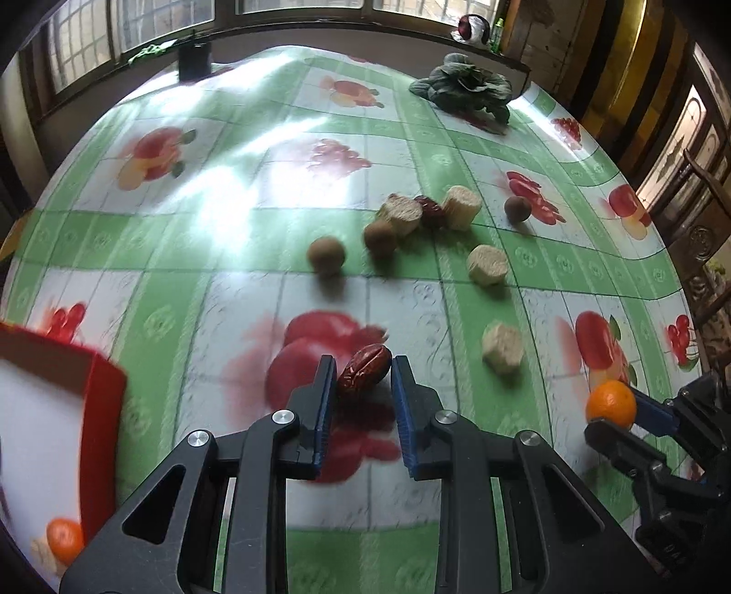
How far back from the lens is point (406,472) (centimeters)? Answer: 11.1 cm.
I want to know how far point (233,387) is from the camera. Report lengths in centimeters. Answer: 12.3 cm.
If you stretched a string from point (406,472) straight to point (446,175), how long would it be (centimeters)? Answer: 24.4 cm.
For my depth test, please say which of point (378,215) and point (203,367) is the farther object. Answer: Point (378,215).
